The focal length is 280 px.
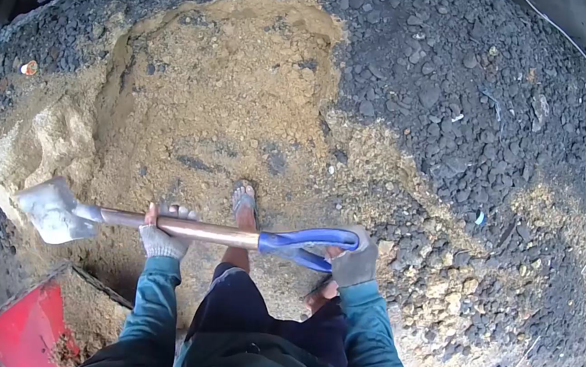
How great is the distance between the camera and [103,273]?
122.3cm

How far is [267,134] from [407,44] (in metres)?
0.703

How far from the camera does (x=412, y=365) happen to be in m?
1.138

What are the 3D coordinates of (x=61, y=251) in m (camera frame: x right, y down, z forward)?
(-1.226, 0.305, 1.050)

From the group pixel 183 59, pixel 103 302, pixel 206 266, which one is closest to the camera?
pixel 103 302

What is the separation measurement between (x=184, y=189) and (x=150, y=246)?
0.822 metres

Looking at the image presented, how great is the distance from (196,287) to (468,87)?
56.21 inches

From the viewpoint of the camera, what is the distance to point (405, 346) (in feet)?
3.782

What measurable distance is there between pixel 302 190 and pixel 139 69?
3.123ft

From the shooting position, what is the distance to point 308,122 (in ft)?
3.749

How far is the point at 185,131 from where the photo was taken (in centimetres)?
124.8

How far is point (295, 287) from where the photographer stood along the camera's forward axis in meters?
1.205

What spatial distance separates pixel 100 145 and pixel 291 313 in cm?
119.6

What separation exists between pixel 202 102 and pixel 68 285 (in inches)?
40.54

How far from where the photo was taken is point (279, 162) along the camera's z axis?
123.0cm

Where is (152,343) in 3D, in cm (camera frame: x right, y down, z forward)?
(-21.1, 22.7, 31.9)

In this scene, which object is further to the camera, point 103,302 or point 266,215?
point 266,215

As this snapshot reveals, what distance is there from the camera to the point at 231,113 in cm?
121.5

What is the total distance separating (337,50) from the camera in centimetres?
89.3

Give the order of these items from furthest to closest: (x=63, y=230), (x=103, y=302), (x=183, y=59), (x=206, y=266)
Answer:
1. (x=206, y=266)
2. (x=183, y=59)
3. (x=103, y=302)
4. (x=63, y=230)

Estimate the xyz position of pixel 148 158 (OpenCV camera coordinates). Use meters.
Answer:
(-0.707, -0.142, 1.229)

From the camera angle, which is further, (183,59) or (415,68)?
(183,59)
